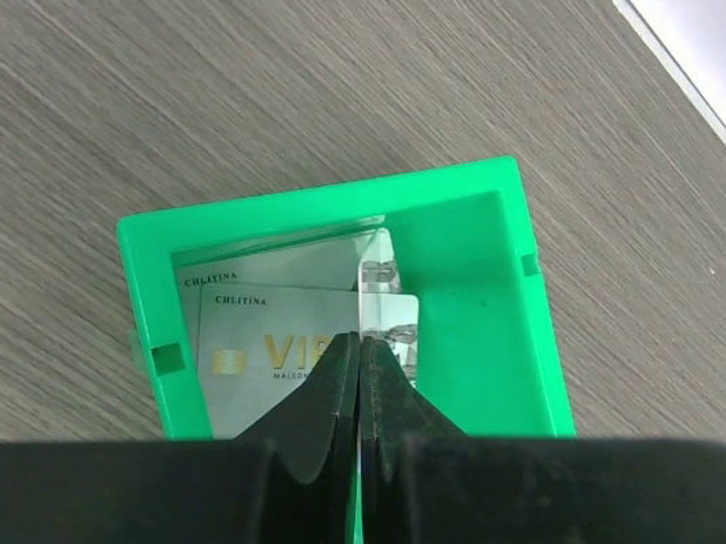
The camera's distance to the green bin at (335,204) comes out to 0.162 metres.
As for the spot at pixel (266,375) and the spot at pixel (332,18), the farther away is the spot at pixel (332,18).
The distance between the lens and the spot at pixel (274,30) is 0.241 metres.
From the lens, the spot at pixel (76,232) is about 0.206 metres away.
As the crow flies, the spot at pixel (274,30) to the green bin at (335,204) is 0.115 metres.
From the camera's viewpoint, the farther of the spot at pixel (566,59) and the spot at pixel (316,121) is the spot at pixel (566,59).
